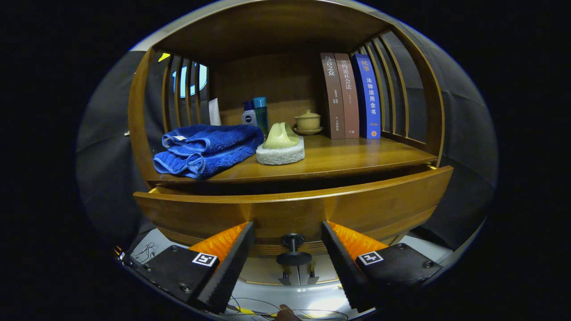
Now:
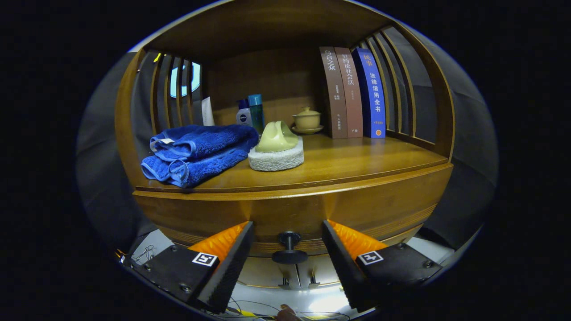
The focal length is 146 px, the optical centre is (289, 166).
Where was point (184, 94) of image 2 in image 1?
[192, 95]
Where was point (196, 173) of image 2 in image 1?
[210, 165]
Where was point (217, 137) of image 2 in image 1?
[228, 135]
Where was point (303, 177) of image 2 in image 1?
[303, 169]
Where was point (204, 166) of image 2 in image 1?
[217, 160]
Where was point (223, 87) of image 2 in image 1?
[229, 89]
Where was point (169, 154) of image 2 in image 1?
[183, 149]
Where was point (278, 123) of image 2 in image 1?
[282, 124]
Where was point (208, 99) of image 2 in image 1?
[215, 100]
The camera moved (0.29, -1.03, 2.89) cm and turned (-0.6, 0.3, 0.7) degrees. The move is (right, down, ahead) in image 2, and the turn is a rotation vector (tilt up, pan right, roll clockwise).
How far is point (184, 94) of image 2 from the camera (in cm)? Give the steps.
Match in image 1: (192, 95)
Lens distortion: too large to triangulate
Estimated depth ≈ 27.4 cm
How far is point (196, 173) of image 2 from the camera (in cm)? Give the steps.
Match in image 1: (210, 165)
Lens distortion: too large to triangulate
Estimated depth ≈ 14.0 cm
